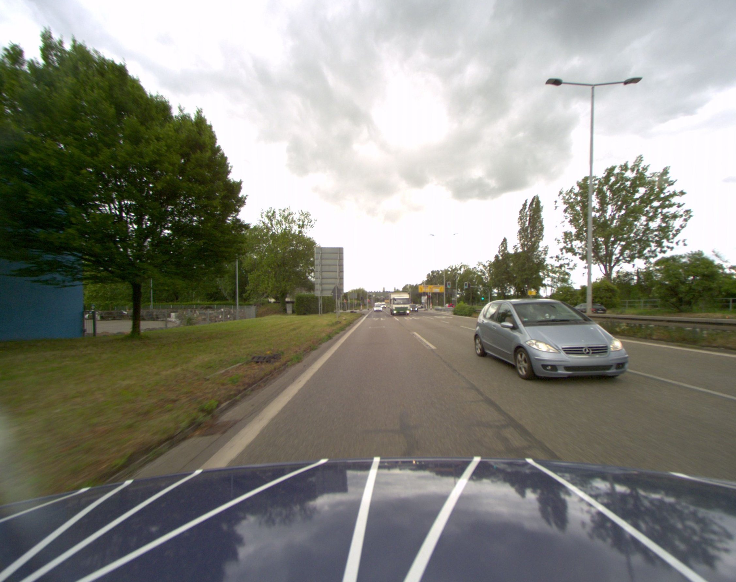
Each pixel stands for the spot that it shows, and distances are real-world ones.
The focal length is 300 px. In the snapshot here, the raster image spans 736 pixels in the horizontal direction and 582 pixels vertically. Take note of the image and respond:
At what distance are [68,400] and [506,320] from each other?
918 cm

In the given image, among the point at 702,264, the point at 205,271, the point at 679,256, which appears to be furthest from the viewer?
the point at 679,256

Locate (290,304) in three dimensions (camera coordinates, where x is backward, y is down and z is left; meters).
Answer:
(-42.00, 1.98, 10.89)

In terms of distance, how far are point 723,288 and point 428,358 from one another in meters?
37.1

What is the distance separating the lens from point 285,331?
16.3 meters

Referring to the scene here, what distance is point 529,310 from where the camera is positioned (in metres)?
7.60

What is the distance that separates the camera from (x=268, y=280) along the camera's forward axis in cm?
3736

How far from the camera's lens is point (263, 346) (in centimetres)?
1109

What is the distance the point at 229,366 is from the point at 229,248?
6.94m

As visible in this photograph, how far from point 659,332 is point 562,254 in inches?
1533

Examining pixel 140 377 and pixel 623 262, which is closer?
pixel 140 377

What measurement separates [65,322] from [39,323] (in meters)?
1.05

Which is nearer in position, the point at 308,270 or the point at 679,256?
the point at 679,256

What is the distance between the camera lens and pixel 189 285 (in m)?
14.1

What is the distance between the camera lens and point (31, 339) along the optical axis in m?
13.3

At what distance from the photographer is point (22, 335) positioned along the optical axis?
42.5ft

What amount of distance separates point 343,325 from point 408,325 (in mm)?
4669

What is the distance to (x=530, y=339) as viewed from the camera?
6.11 meters

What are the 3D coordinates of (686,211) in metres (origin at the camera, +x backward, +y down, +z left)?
(-32.36, -8.72, -35.35)

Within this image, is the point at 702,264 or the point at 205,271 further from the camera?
the point at 702,264

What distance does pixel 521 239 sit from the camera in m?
54.3

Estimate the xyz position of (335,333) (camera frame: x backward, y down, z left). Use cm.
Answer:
(-1601, 236, 177)

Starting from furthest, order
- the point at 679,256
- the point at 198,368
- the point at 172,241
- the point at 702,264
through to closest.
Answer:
the point at 679,256, the point at 702,264, the point at 172,241, the point at 198,368
